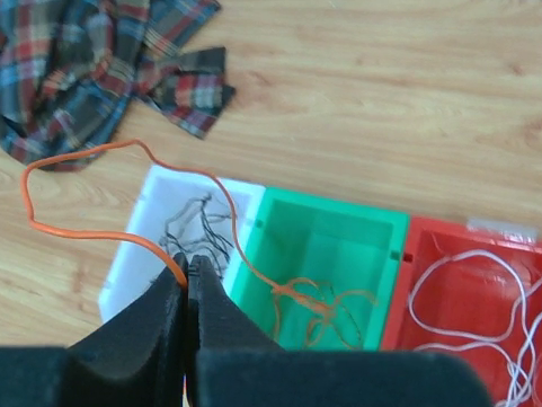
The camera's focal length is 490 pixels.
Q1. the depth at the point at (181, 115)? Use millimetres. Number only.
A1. 569

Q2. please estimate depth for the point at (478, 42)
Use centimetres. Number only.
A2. 52.0

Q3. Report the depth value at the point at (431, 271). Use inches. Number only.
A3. 17.4

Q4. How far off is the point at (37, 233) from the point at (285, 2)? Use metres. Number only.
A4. 0.418

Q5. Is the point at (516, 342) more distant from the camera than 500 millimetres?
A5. no

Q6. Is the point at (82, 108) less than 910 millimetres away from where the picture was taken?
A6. yes

